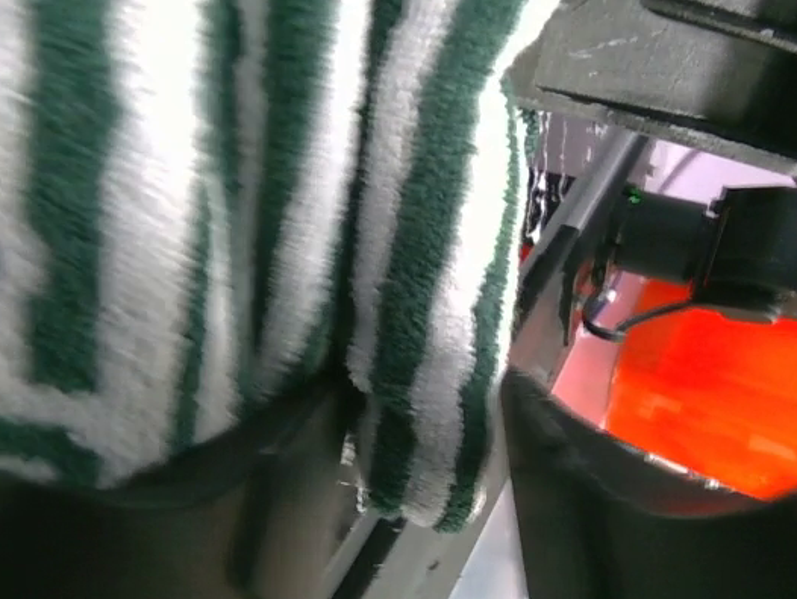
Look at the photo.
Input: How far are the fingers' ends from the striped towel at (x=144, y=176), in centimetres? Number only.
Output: 8.7
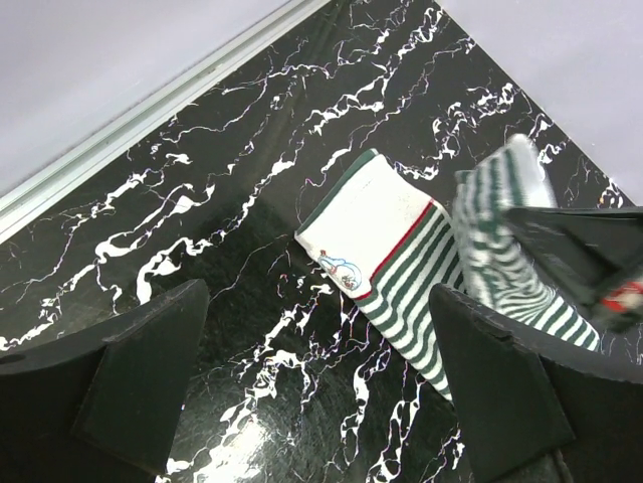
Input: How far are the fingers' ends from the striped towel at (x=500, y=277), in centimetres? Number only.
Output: 20.6
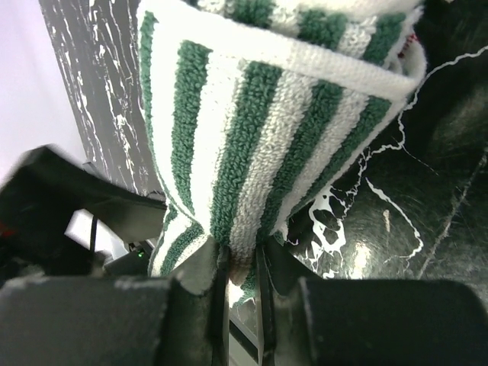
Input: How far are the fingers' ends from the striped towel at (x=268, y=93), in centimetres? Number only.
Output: 8.6
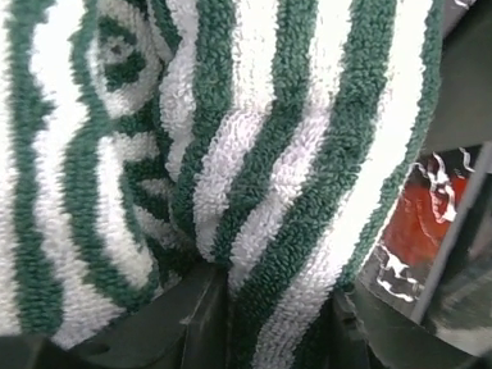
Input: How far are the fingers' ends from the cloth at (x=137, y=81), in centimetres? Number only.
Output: 6.4
